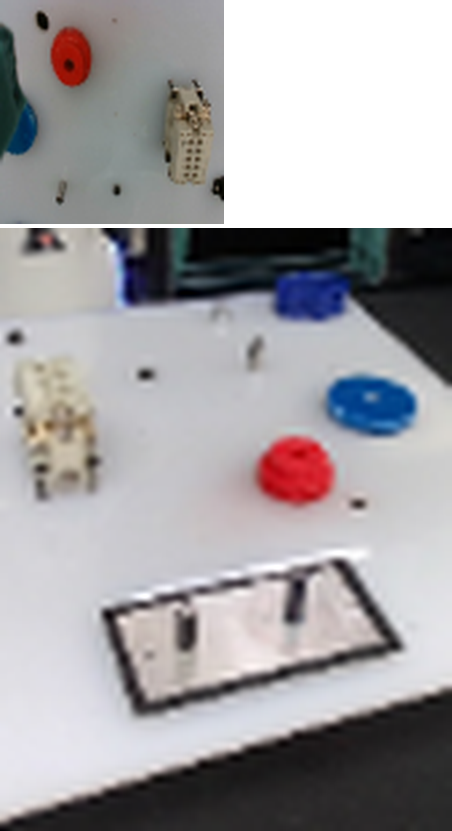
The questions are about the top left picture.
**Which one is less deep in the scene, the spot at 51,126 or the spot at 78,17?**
The spot at 78,17

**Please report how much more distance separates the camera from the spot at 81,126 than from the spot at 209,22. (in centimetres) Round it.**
8cm

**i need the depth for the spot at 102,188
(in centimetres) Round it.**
35cm

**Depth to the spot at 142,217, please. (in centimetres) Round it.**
35cm

